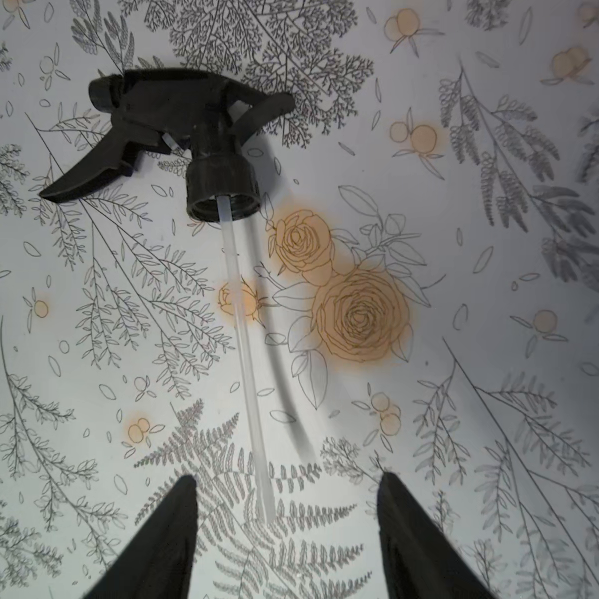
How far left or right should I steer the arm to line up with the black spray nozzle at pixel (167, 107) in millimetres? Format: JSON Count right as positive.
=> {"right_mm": -52}
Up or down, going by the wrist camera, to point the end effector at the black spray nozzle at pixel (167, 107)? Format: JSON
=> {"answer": "up"}
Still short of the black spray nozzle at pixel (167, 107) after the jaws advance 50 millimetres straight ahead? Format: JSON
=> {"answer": true}
